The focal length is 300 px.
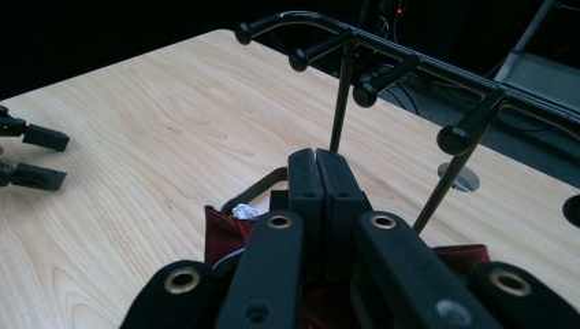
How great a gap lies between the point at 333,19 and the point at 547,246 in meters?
0.313

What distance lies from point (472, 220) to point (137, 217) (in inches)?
13.92

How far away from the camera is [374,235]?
0.219ft

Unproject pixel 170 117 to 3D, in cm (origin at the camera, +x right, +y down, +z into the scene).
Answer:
(-16.9, -6.7, 42.1)

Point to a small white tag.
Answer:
(244,210)

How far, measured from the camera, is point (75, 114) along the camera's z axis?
0.417 meters

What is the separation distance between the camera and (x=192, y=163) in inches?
14.13

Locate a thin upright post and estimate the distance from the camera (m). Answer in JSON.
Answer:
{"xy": [339, 103], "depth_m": 0.224}

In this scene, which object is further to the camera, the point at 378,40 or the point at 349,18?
the point at 349,18

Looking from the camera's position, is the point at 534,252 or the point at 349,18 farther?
the point at 349,18

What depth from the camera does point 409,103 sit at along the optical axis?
63.18 inches

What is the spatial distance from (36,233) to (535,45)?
1.739 meters

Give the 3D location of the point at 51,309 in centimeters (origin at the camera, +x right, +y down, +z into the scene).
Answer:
(-19.2, 11.7, 23.8)

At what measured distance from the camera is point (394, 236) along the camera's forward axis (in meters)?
0.066

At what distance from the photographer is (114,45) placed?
0.918 metres

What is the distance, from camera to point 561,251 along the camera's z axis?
29.7 cm

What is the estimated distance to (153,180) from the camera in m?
0.338

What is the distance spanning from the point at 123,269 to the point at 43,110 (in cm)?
30.8

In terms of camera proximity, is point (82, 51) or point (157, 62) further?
point (82, 51)
